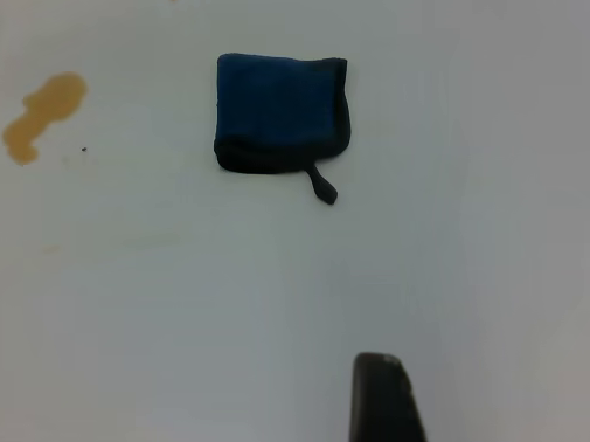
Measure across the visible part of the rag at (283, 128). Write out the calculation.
Physical size ~ 10.9 cm
Edges: (216, 125), (349, 132)
Size in pixels = sqrt((349 - 216)**2 + (132 - 125)**2) = 133 px
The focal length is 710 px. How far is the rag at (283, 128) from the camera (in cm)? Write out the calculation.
Distance from the camera = focal length * physical size / size in pixels = 710 * 10.9 / 133 = 58.2 cm
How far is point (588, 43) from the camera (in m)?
0.630
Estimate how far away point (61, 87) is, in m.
0.634
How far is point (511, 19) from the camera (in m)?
0.651
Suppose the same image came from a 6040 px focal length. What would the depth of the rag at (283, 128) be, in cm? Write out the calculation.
Distance from the camera = focal length * physical size / size in pixels = 6040 * 10.9 / 133 = 495.0 cm
